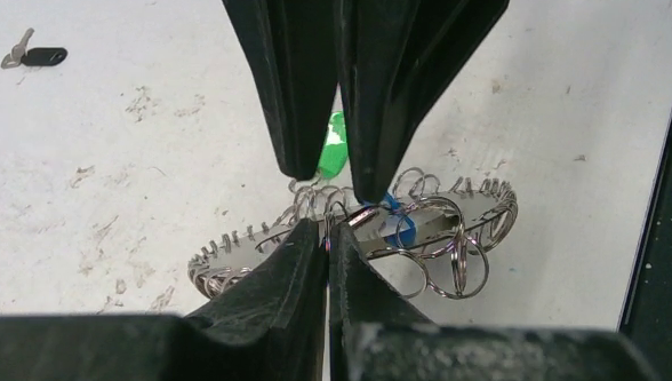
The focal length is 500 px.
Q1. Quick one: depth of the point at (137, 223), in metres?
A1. around 0.326 m

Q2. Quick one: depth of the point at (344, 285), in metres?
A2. around 0.094 m

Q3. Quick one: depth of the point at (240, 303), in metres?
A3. around 0.085 m

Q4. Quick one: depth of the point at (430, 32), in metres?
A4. around 0.138 m

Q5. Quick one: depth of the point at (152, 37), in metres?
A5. around 0.428 m

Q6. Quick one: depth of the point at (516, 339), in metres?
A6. around 0.033 m

